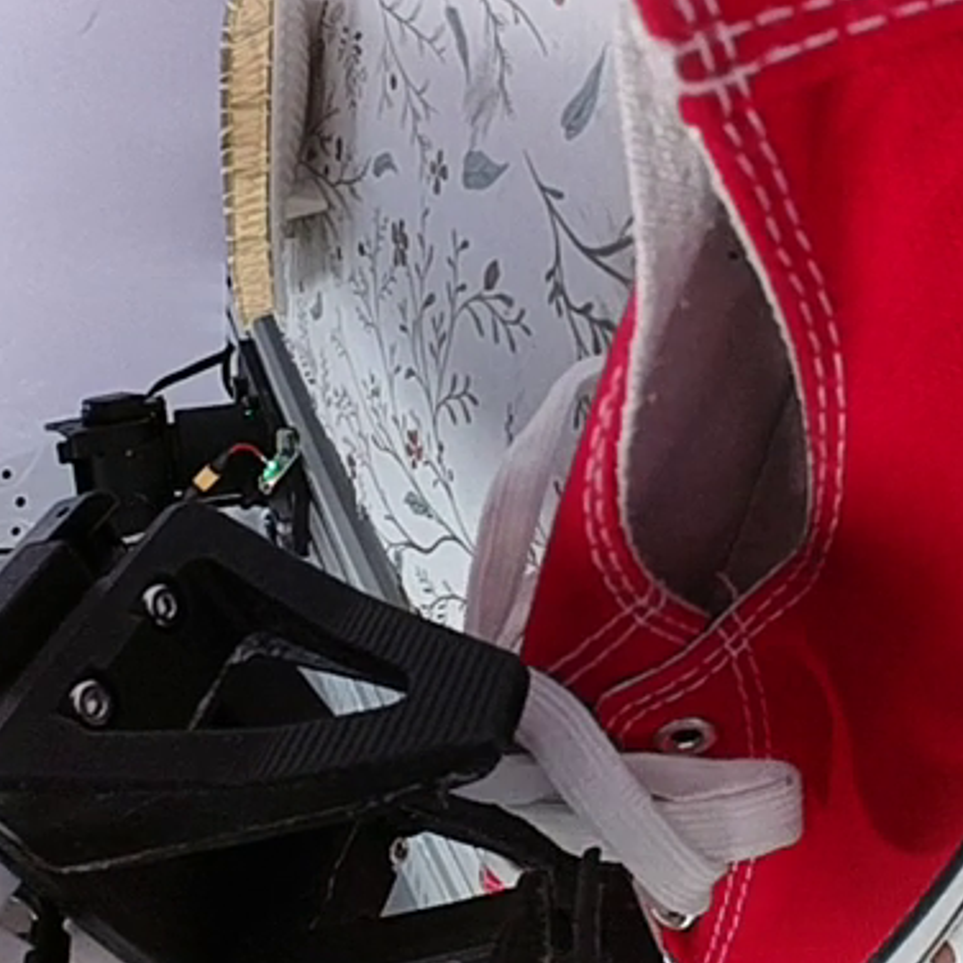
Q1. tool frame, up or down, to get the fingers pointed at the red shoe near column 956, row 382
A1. up

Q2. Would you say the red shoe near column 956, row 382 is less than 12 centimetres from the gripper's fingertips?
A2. yes

